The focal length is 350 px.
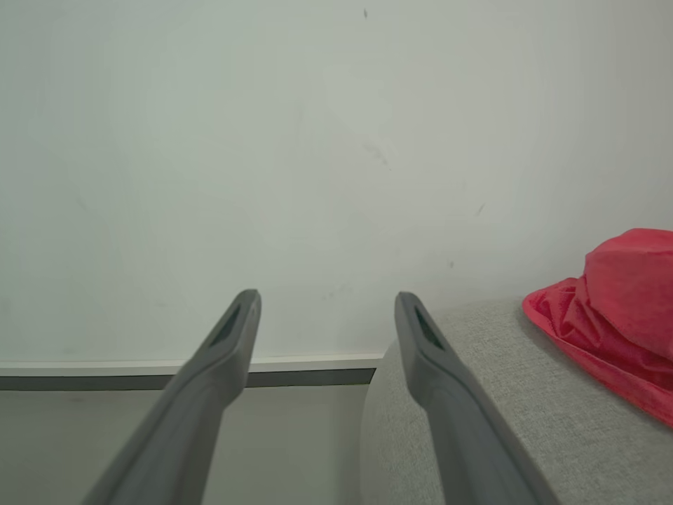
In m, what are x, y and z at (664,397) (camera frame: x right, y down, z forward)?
(0.171, 0.075, 0.166)

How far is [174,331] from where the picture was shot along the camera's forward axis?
586 mm

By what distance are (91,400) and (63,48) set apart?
0.570m

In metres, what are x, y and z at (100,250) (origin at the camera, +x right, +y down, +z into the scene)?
(-0.365, -0.004, 0.517)

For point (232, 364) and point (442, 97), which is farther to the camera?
point (442, 97)

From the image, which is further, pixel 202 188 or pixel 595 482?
pixel 202 188

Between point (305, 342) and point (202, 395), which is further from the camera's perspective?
point (305, 342)

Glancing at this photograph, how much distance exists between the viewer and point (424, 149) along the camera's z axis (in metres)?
0.478

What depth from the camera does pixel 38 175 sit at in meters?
0.467

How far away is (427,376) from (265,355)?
22.94 inches

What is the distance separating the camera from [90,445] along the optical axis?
518 millimetres

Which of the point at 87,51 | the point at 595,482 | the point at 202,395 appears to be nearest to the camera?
the point at 202,395

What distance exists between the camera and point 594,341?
0.689 ft

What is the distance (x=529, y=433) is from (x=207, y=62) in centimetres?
48.9

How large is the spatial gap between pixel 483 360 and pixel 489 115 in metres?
0.353

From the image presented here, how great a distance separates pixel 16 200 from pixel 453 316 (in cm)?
61.1

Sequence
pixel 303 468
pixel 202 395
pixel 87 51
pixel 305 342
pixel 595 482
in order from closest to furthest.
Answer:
pixel 202 395 < pixel 595 482 < pixel 87 51 < pixel 303 468 < pixel 305 342

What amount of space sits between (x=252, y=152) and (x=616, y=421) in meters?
0.458

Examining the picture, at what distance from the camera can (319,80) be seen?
1.437 feet

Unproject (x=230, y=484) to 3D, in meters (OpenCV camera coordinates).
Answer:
(-0.158, 0.345, 0.473)

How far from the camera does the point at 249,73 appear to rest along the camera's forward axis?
43.2 centimetres

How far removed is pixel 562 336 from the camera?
23.3 centimetres

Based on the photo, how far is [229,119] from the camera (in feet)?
1.484
